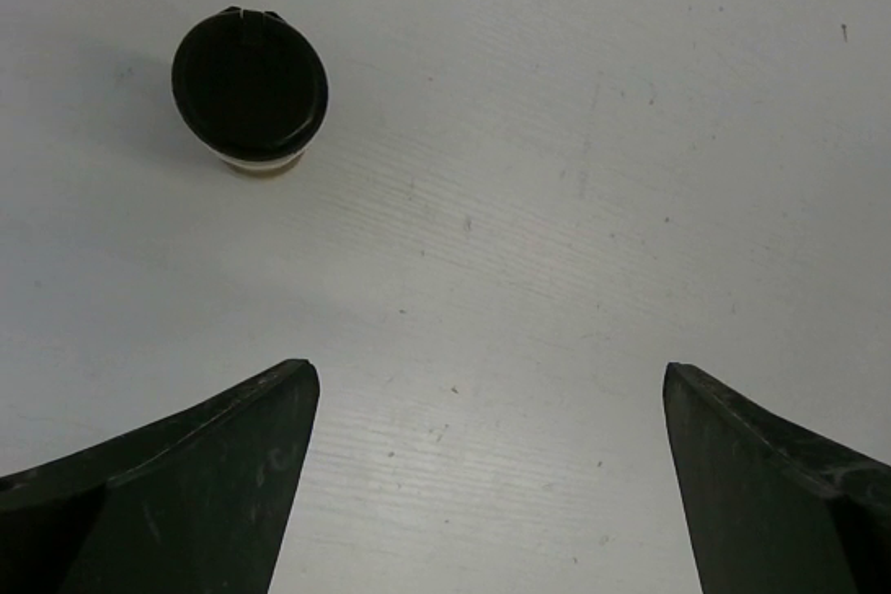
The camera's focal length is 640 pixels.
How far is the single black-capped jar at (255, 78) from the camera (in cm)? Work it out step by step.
Physical size ≈ 4.0 cm
Edge pixels: (203, 141), (297, 30)
Size in pixels = √((297 - 203)² + (141 - 30)²) = 145 px
Depth = focal length × physical size / size in pixels = 640 × 4.0 / 145 = 17.7 cm
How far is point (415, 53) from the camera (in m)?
0.292
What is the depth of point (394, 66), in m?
0.289
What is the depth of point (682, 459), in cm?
13.6
